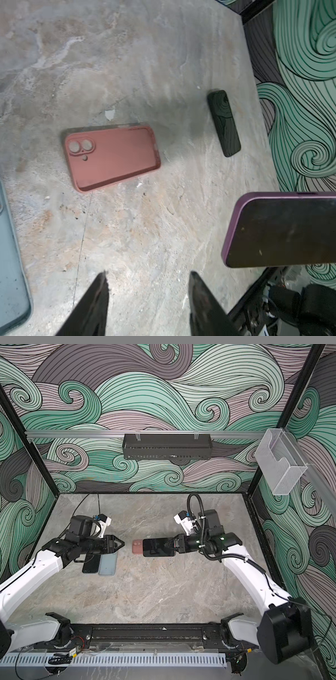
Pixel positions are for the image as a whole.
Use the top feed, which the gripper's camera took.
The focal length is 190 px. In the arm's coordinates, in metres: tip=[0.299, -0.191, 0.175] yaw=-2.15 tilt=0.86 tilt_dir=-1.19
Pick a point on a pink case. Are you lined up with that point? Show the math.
Pink case: pixel (114, 157)
Going straight down, the gripper lands at: (67, 243)
Offset right in the image ≈ 0.058 m
Offset up in the image ≈ 0.110 m
Image right, in the arm's axes = (cos(yaw), sin(yaw)) = (cos(-2.15), sin(-2.15)) = (-0.547, -0.837)
Image up, in the arm's axes = (-sin(yaw), cos(yaw)) = (0.837, -0.547)
Move = offset right × image right + offset up × image up = 0.058 × (-0.547, -0.837) + 0.110 × (0.837, -0.547) = (0.060, -0.109) m
Goal = tip + move = (0.299, -0.191) + (0.060, -0.109) = (0.359, -0.300) m
Length of the move = √(0.060² + (-0.109)²) = 0.124 m
Lined up (within 0.02 m)? 0.124 ≥ 0.02, so no
